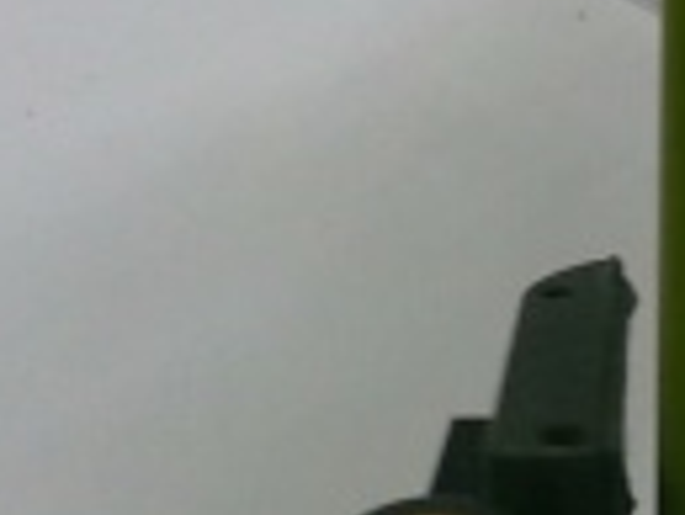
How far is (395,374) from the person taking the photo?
21.7 cm

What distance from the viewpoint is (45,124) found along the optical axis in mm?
279

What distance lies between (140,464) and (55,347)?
3.3 centimetres

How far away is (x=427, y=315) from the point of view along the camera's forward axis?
226 mm

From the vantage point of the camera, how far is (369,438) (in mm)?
208

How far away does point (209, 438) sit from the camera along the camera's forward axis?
21.4 cm

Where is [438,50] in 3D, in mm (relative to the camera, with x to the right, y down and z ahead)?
(24, -50, 283)

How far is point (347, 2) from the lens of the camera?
0.301 m

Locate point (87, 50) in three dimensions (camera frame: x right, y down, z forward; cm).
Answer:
(-5.7, -4.9, 29.7)

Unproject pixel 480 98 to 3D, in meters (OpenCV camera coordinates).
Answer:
(0.032, -0.037, 0.269)

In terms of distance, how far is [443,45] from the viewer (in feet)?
0.932

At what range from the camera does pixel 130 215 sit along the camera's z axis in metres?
0.255

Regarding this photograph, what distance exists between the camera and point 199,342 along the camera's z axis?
0.229m
